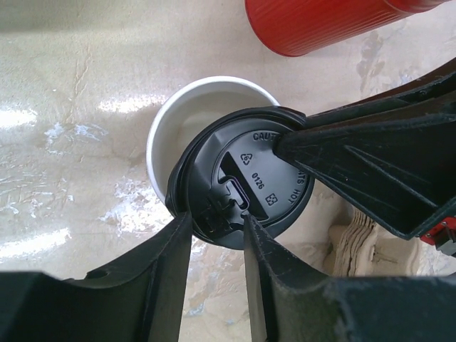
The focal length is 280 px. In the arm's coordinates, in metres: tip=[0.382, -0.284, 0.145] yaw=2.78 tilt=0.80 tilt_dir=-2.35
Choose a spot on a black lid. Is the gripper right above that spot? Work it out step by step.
Black lid: at (229, 174)
Where the gripper would land: (212, 215)
Gap right in the picture ≈ 0.010 m
Gap up in the picture ≈ 0.023 m
Picture right, in the arm's axes = (cos(yaw), sin(yaw)) = (cos(2.78), sin(2.78)) = (-0.935, 0.354)
Picture up, in the arm's axes = (-sin(yaw), cos(yaw)) = (-0.354, -0.935)
Move = gap right × picture right + gap up × picture up = 0.010 × (-0.935, 0.354) + 0.023 × (-0.354, -0.935) = (-0.017, -0.018) m
Goal = tip + move = (0.382, -0.284) + (-0.017, -0.018) = (0.365, -0.302) m
Distance to move = √((-0.017)² + (-0.018)²) = 0.025 m
Lined up (within 0.02 m)? 0.025 ≥ 0.02, so no
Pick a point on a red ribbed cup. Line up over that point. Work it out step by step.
Red ribbed cup: at (293, 28)
Where the gripper would land: (212, 215)
Gap right in the picture ≈ 0.098 m
Gap up in the picture ≈ 0.137 m
Picture right, in the arm's axes = (cos(yaw), sin(yaw)) = (cos(2.78), sin(2.78)) = (-0.935, 0.354)
Picture up, in the arm's axes = (-sin(yaw), cos(yaw)) = (-0.354, -0.935)
Move = gap right × picture right + gap up × picture up = 0.098 × (-0.935, 0.354) + 0.137 × (-0.354, -0.935) = (-0.140, -0.093) m
Goal = tip + move = (0.382, -0.284) + (-0.140, -0.093) = (0.242, -0.377) m
Distance to move = √((-0.140)² + (-0.093)²) = 0.168 m
Lined up to begin with (within 0.02 m)? 0.168 ≥ 0.02, so no
